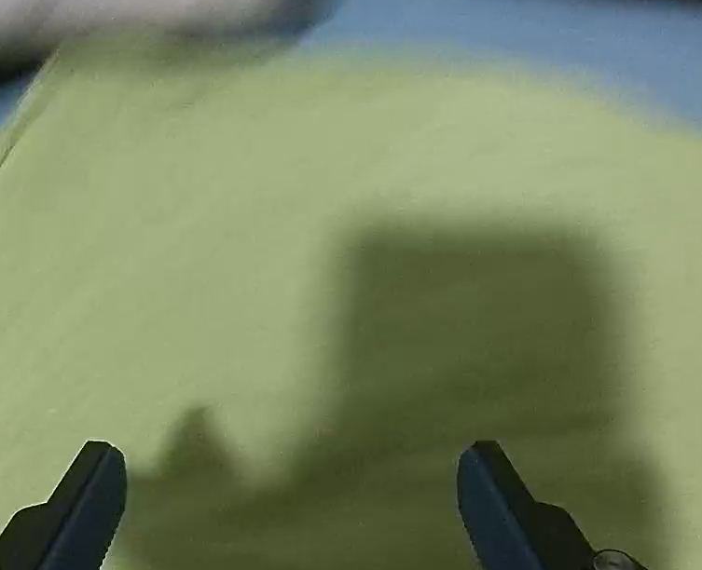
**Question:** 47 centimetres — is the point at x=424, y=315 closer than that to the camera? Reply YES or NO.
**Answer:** YES

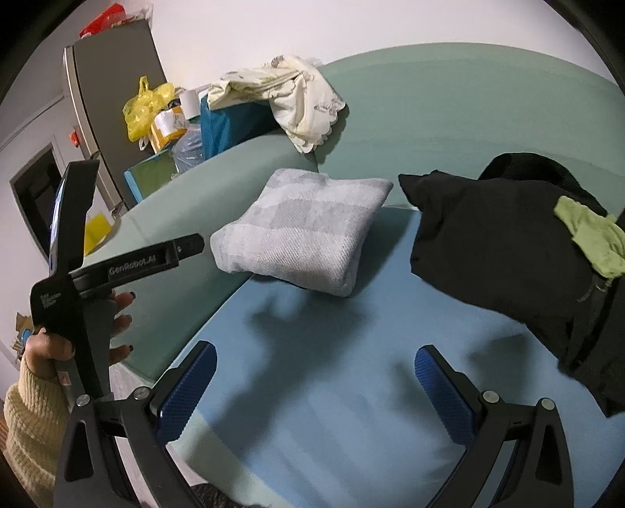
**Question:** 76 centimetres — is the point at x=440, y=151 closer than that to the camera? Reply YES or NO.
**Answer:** YES

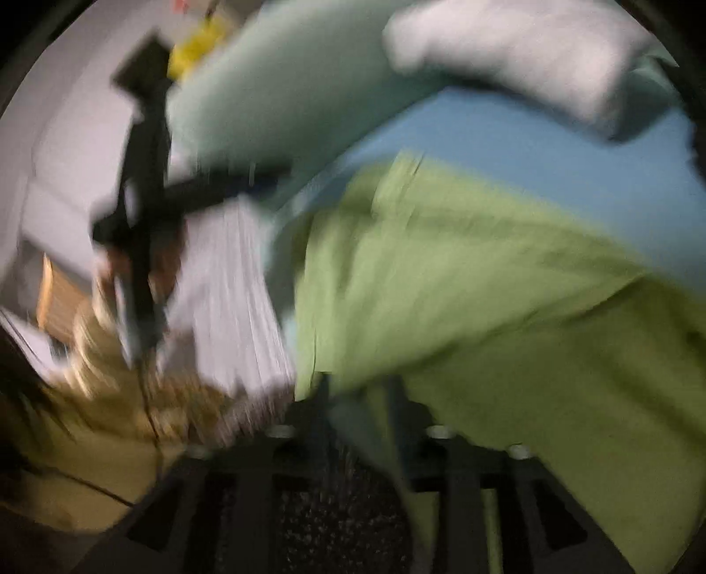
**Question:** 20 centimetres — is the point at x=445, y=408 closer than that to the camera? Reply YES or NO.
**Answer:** YES

